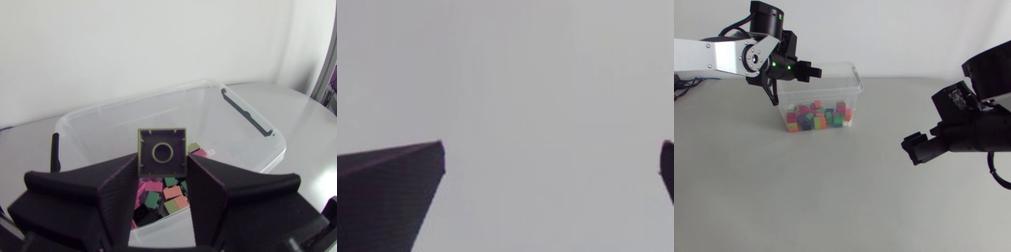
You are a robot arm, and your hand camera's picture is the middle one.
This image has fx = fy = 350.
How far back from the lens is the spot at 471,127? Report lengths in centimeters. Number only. 31.5
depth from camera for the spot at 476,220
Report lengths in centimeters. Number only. 28.4
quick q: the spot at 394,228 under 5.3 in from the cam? yes
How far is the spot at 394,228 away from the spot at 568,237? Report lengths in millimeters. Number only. 218
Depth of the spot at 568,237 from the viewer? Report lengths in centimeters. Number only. 27.6
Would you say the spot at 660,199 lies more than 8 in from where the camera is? yes
